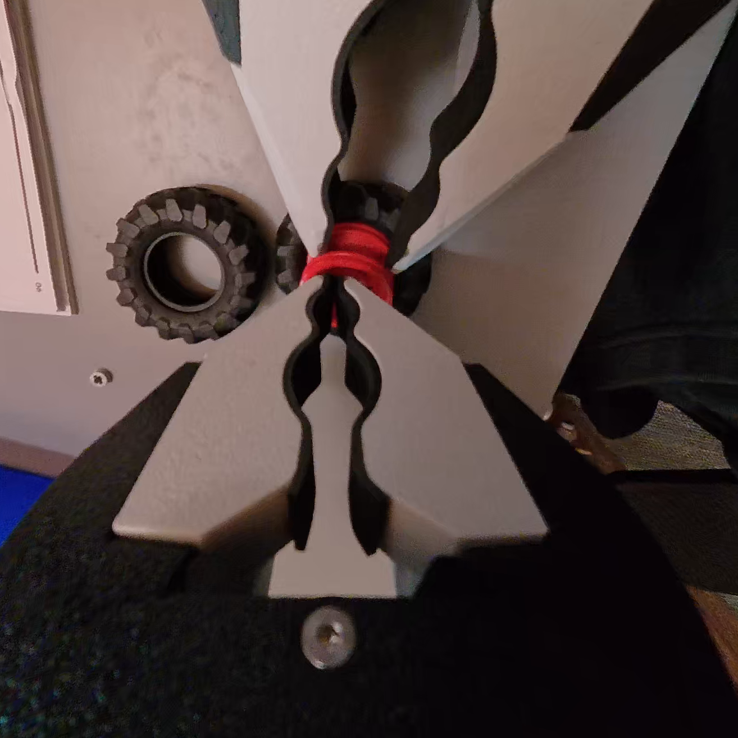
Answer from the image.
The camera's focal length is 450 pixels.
<question>Which lies at a shorter distance from the camera: the spot at (673, 90) or the spot at (337, 51)?</question>
<answer>the spot at (337, 51)</answer>
<question>Tell me the distance from the viewpoint to the spot at (446, 271). I need it in centimeters.</question>
<answer>around 18.0 cm</answer>
<question>Depth reading at the spot at (493, 549) (centimeters)?</question>
<answer>around 6.8 cm</answer>
<question>The spot at (493, 549) is how far from the spot at (172, 420) (centimeters)?</question>
<answer>around 5.7 cm</answer>
<question>What distance separates the spot at (391, 527) from the camera (centimeters)?</question>
<answer>around 7.3 cm</answer>
<question>How far is the spot at (247, 654) from where the picture was taken (centimeters)?</question>
<answer>around 5.1 cm</answer>
